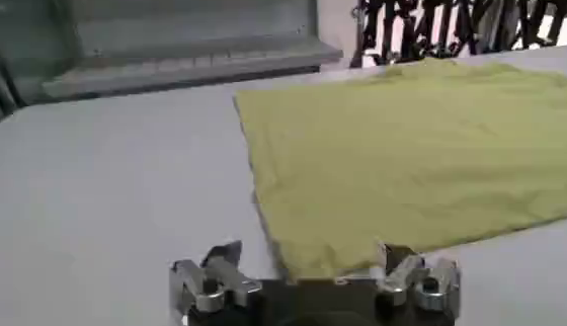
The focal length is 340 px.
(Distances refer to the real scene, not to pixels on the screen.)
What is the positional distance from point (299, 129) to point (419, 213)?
202mm

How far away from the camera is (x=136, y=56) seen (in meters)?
1.207

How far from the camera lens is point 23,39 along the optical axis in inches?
36.92

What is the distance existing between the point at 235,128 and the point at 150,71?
2.362 feet

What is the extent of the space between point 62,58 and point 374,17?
1.138m

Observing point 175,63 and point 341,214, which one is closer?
point 341,214

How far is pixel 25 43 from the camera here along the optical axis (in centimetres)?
94.6

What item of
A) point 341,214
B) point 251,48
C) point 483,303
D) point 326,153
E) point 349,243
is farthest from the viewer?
point 251,48

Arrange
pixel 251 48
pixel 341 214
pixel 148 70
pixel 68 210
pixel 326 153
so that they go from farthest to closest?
pixel 251 48 → pixel 148 70 → pixel 326 153 → pixel 68 210 → pixel 341 214

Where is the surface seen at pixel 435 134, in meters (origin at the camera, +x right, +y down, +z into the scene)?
(0.184, -0.035, 0.399)

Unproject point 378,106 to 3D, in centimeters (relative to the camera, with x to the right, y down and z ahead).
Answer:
(13.8, -8.2, 48.4)

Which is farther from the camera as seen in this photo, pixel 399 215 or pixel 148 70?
pixel 148 70

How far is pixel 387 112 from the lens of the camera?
463 millimetres

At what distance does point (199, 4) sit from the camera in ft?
4.188

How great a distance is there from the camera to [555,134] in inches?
14.99

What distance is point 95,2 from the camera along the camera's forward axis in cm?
120.6

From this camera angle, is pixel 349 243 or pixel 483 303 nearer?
pixel 483 303

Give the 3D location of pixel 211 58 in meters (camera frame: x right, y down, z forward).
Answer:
(-0.242, -0.351, 1.127)

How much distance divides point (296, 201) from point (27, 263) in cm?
21.3

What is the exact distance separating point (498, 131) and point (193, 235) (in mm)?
370

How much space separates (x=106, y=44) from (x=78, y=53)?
0.104 m

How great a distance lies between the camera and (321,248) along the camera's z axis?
9.60 inches

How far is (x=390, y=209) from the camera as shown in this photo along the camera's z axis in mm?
281
